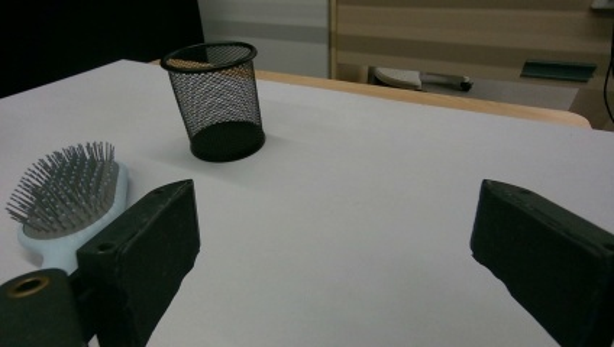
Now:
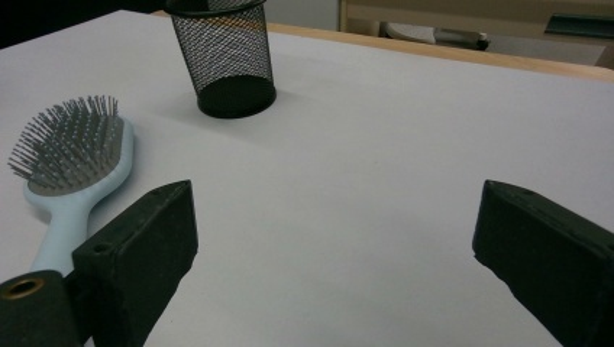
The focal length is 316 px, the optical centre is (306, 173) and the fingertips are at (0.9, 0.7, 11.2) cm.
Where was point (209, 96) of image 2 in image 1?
[201, 141]
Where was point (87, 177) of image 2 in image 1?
[81, 220]
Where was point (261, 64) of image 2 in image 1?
[250, 111]
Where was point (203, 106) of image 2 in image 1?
[196, 150]
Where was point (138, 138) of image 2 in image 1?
[132, 181]
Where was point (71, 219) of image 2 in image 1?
[62, 261]
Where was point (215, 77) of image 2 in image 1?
[208, 123]
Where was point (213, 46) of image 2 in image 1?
[206, 96]
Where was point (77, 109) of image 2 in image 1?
[75, 155]
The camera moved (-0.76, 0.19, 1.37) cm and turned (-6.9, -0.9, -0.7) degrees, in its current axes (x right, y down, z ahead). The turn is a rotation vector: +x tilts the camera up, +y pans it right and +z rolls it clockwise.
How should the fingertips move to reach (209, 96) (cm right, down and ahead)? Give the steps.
Same point in image 1: (201, 141)
Lens distortion: small
Without the rotation = (201, 141) rotated by (6.9, 0.9, 0.7) degrees = (205, 101)
Shift in y = 101 − 96 = 5 px, too small to triangulate
Estimated depth ≈ 29.5 cm
Right of the camera = (x − centre x) × depth / focal length = (209 − 306) × 29.5 / 316 = -9.1 cm
Down from the camera = (y − centre y) × depth / focal length = (96 − 173) × 29.5 / 316 = -7.2 cm
From the fingertips = (right, down, depth) − fingertips = (-9.1, -7.2, 29.5) − (0.9, 0.7, 11.2) = (-10.0, -7.9, 18.3) cm
Between the fingers? no
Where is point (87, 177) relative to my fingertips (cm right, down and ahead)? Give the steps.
Same point in image 1: (81, 220)
Lens distortion: small
Without the rotation = (81, 220) rotated by (6.9, 0.9, 0.7) degrees = (90, 179)
Shift in x = 90 − 87 = 3 px, too small to triangulate
Estimated depth ≈ 21.6 cm
Right of the camera = (x − centre x) × depth / focal length = (87 − 306) × 21.6 / 316 = -15.0 cm
Down from the camera = (y − centre y) × depth / focal length = (177 − 173) × 21.6 / 316 = 0.3 cm
From the fingertips = (right, down, depth) − fingertips = (-15.0, 0.3, 21.6) − (0.9, 0.7, 11.2) = (-15.9, -0.4, 10.4) cm
Between the fingers? no
